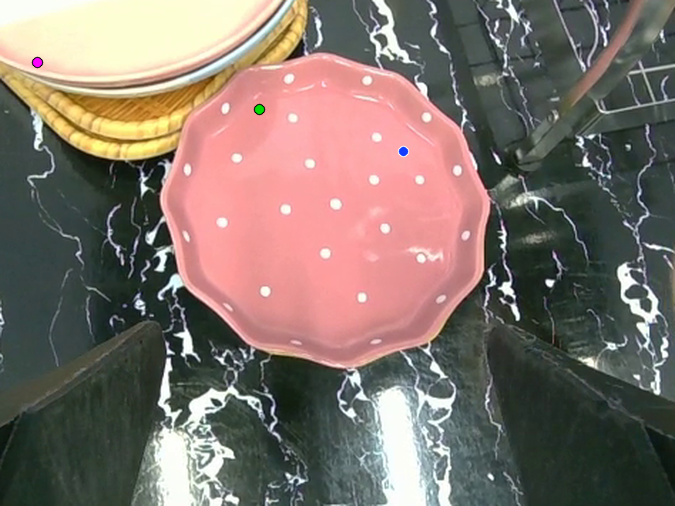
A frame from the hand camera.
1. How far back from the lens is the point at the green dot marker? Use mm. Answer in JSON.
{"result_mm": 353}
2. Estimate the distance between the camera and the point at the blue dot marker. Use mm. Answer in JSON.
{"result_mm": 365}
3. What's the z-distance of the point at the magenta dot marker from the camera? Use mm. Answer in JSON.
{"result_mm": 285}
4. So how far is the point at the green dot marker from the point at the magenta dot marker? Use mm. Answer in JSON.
{"result_mm": 125}
